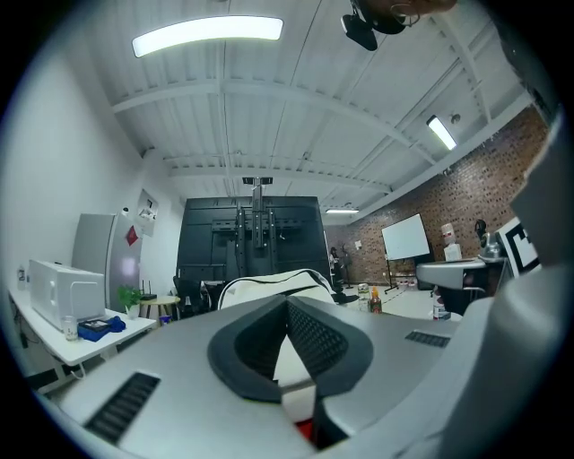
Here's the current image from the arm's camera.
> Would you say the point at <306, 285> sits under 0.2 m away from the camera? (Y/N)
N
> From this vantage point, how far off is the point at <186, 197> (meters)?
I'd estimate 2.94 m.
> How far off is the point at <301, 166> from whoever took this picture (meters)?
The depth is 2.65 m.
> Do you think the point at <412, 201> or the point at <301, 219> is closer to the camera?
The point at <301, 219>, by the look of it.
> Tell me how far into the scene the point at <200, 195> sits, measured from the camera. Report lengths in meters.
3.02 m.
